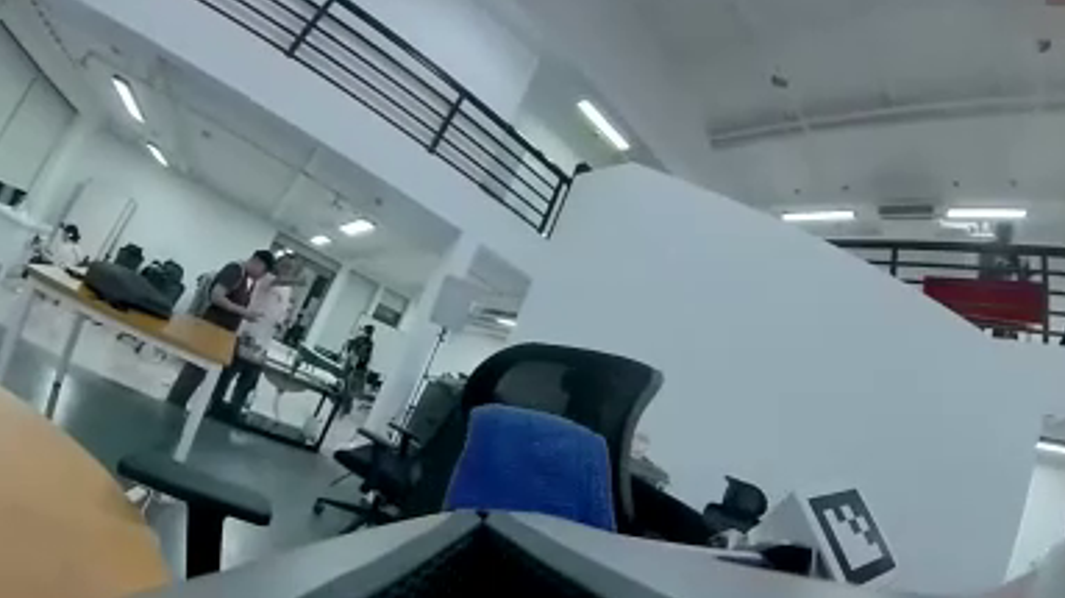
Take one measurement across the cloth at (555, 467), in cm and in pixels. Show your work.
Physical size: about 8.3 cm
Edges: (459, 455), (611, 474)
Apparent size = sqrt((611 - 459)^2 + (474 - 455)^2) = 153 px
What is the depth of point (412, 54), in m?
3.590
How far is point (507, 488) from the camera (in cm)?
19.6
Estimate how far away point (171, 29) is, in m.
2.467
